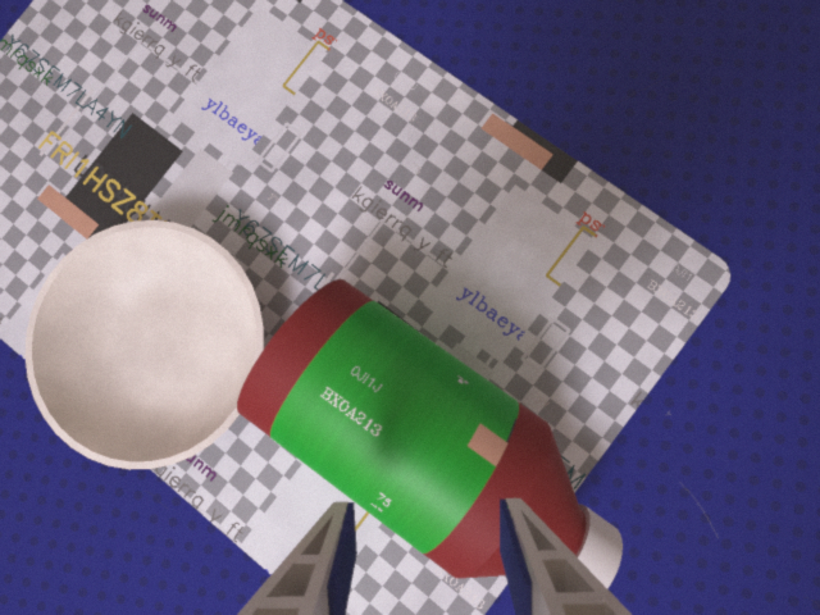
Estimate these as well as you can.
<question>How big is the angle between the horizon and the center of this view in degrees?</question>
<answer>84</answer>
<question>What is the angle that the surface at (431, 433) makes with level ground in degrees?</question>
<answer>15</answer>
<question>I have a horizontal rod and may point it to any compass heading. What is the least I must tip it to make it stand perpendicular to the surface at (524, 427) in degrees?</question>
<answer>34</answer>
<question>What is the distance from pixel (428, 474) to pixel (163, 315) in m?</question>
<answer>0.15</answer>
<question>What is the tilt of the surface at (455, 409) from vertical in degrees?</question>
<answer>55</answer>
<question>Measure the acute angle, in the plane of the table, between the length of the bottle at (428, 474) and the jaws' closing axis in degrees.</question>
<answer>37</answer>
